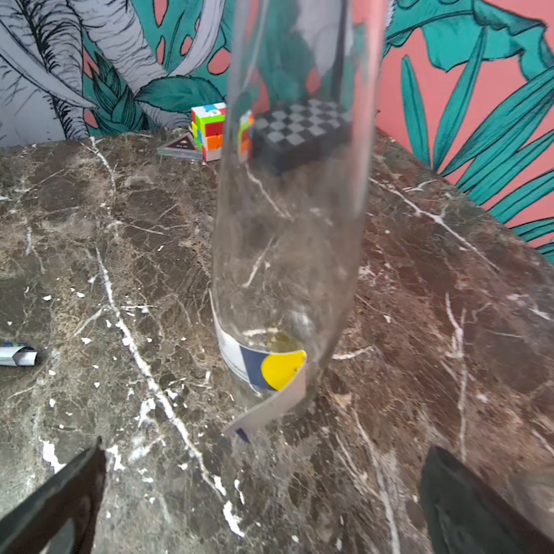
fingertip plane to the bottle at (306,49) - 0.033 m
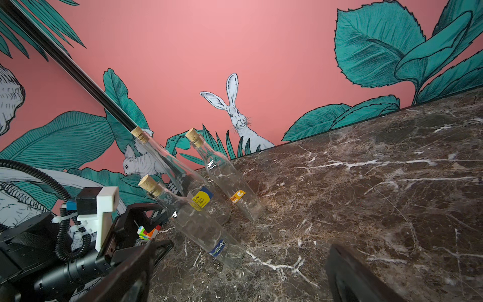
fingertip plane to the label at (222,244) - 0.173 m
